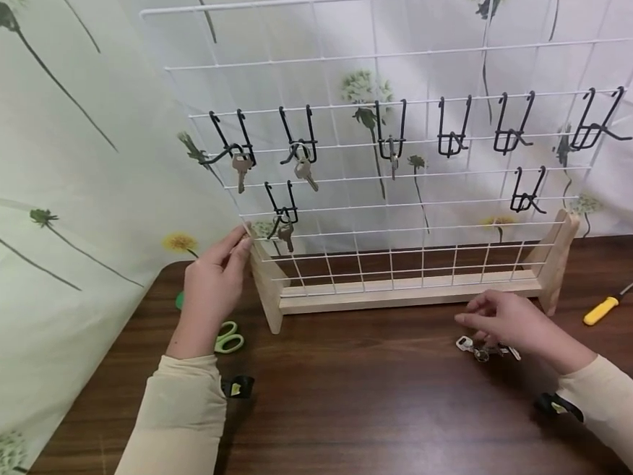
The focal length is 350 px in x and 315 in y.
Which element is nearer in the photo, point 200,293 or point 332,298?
point 200,293

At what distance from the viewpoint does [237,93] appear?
49.6 centimetres

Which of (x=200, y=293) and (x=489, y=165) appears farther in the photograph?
(x=489, y=165)

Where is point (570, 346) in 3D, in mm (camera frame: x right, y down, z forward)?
(283, 136, 345)

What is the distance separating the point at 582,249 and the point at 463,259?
25.0 centimetres

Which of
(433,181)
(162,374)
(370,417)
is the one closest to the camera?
(162,374)

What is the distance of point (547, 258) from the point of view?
1.625ft

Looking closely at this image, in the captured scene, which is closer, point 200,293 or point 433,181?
point 200,293

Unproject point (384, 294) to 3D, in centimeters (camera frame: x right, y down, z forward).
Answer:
(11.4, 10.6, 57.0)

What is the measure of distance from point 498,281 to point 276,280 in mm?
370

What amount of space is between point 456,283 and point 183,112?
50.2 centimetres

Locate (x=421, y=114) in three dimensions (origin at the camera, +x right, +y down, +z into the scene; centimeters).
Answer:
(14.2, -18.7, 45.5)

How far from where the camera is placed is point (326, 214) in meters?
0.64

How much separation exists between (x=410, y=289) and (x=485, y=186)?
0.23 metres

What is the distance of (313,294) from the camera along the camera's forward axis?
0.60m

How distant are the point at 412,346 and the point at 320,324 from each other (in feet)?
0.51

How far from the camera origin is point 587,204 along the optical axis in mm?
574

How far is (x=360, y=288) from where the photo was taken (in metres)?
0.58

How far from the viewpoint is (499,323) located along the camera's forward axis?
1.334 feet

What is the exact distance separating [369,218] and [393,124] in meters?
0.23

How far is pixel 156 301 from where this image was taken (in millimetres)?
718

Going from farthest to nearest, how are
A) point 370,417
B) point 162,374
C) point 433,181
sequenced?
point 433,181, point 370,417, point 162,374

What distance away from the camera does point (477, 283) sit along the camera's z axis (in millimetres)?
545
